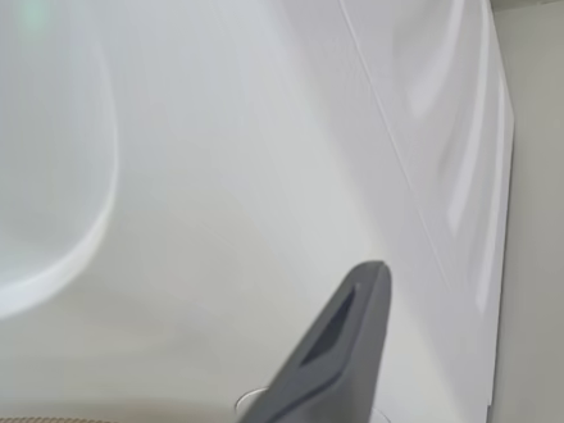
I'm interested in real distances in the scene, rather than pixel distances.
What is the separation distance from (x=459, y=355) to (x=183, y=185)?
205mm

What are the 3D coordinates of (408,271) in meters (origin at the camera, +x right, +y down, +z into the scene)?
(0.062, 0.031, 0.315)

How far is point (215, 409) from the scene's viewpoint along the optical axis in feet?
1.514

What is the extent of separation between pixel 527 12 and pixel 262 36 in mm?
788

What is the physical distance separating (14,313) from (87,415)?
0.124 meters

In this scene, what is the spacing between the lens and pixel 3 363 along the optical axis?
47.9 centimetres

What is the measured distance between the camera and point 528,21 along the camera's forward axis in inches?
34.27

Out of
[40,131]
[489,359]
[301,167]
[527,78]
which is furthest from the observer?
[527,78]

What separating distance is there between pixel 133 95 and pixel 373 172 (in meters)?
0.101

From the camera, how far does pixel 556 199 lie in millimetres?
594

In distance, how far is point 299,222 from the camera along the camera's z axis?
0.299 metres

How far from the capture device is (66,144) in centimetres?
33.6

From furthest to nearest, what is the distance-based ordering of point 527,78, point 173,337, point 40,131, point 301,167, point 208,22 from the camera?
point 527,78 → point 173,337 → point 40,131 → point 301,167 → point 208,22

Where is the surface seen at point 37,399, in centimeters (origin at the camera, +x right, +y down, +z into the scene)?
(-15.9, 12.8, 51.1)

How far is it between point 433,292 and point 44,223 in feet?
0.686

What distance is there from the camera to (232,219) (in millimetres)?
310

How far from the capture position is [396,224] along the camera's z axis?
309mm

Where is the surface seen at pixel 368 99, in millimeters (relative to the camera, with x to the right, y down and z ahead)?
(38, -51, 288)

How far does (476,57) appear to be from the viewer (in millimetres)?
523

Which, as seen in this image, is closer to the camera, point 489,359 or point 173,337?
point 173,337

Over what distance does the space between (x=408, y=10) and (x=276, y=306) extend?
0.177 m

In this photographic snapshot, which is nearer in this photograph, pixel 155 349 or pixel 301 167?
pixel 301 167

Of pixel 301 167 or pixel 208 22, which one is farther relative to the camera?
pixel 301 167
